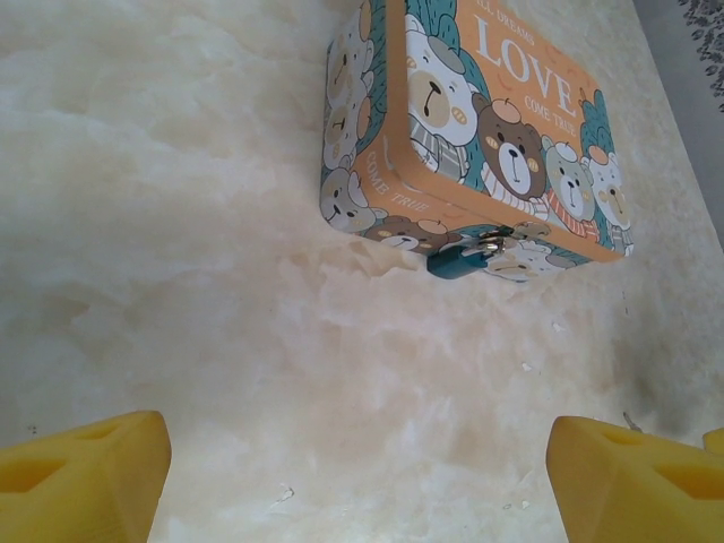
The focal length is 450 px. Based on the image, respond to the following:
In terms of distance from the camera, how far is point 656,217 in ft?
1.595

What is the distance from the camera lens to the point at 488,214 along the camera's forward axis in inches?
8.05

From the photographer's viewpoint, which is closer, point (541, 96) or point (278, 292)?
point (278, 292)

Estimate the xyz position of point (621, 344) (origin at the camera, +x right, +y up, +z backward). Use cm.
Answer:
(22.3, -5.8, -36.8)

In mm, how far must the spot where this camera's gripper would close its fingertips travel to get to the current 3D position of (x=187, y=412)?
99

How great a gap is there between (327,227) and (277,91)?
7.7cm

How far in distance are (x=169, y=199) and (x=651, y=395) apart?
15.77 inches

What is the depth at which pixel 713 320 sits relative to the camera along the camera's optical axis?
19.69 inches

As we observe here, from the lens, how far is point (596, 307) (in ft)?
1.179

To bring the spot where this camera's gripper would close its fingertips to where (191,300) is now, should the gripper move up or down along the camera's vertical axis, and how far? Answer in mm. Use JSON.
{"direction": "up", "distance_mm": 24}

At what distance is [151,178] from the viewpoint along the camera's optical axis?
183 millimetres

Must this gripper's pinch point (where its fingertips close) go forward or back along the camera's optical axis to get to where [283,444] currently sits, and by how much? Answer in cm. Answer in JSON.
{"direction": "forward", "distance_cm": 9.1}

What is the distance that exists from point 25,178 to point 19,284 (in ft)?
0.129

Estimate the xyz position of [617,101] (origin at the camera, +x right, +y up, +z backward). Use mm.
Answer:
(305, 202, -511)

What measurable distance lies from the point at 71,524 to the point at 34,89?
0.550ft

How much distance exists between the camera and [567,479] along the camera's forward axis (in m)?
0.087

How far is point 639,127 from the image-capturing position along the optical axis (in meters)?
0.532

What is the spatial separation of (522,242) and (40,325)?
217 millimetres

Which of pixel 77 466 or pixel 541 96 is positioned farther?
pixel 541 96

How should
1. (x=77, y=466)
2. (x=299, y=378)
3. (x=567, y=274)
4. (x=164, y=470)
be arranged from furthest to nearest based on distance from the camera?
(x=567, y=274) > (x=299, y=378) > (x=164, y=470) > (x=77, y=466)

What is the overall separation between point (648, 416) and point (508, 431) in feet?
0.593

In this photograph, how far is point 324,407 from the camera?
200 millimetres

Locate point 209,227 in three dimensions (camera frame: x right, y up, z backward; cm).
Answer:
(-6.2, 2.0, -19.2)

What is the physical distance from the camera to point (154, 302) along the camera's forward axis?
0.171 m

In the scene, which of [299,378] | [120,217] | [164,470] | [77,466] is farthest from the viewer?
[299,378]

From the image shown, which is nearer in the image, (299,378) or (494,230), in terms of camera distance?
(299,378)

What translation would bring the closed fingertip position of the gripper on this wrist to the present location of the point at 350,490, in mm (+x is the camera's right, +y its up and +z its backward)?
(-3, -61, -102)
